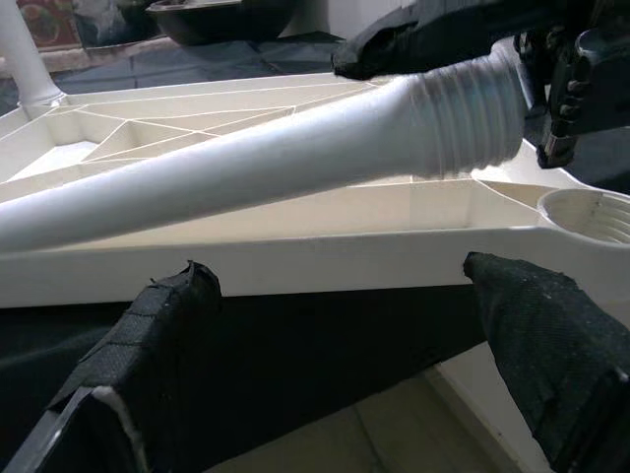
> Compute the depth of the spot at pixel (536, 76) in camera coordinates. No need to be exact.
13cm
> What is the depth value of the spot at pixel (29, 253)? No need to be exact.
17cm
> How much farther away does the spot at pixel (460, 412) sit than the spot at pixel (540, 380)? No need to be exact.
75cm
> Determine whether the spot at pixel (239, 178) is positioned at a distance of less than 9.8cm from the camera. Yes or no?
No
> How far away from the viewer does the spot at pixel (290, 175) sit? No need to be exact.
15cm
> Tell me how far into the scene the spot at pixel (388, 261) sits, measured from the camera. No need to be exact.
15cm
